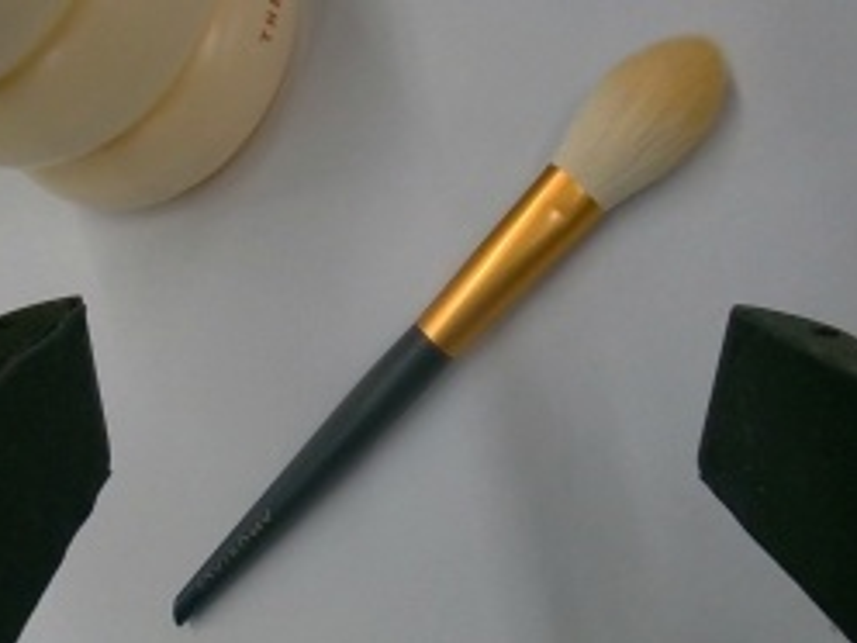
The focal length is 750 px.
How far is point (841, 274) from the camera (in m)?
0.15
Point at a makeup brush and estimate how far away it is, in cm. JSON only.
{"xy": [644, 119], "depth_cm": 15.1}
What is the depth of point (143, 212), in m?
0.23
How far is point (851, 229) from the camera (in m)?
0.15
